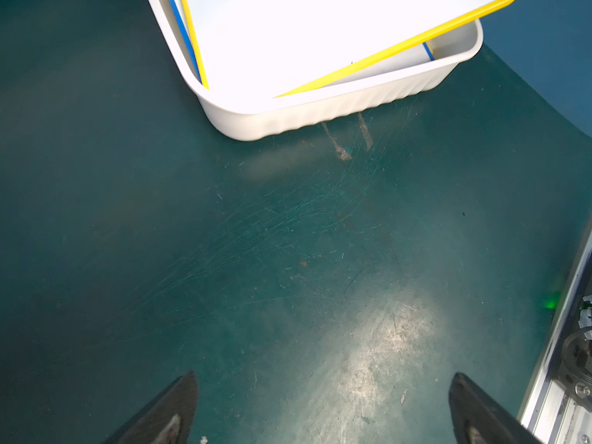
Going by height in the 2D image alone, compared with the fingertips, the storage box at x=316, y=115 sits higher.
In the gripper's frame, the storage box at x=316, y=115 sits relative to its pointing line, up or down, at 7 cm up.
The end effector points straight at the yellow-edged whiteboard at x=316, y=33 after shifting 0 cm left and 14 cm up.
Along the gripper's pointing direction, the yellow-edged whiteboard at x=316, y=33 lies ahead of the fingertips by 29 cm.
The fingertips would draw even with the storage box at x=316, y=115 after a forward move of 24 cm.
